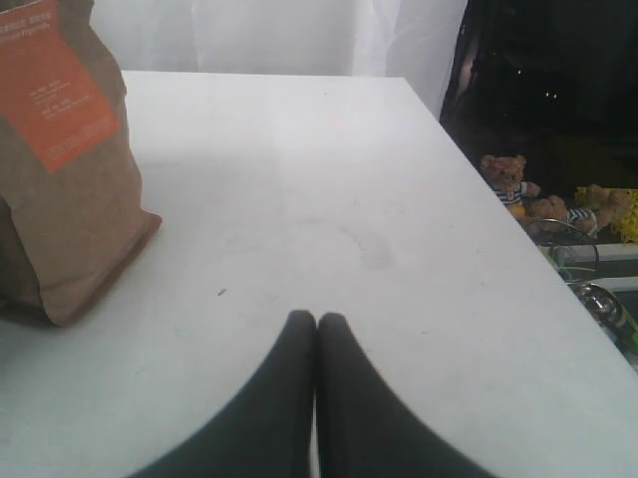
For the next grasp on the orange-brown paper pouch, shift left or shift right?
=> left
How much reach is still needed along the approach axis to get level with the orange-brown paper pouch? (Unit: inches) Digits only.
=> 7.1
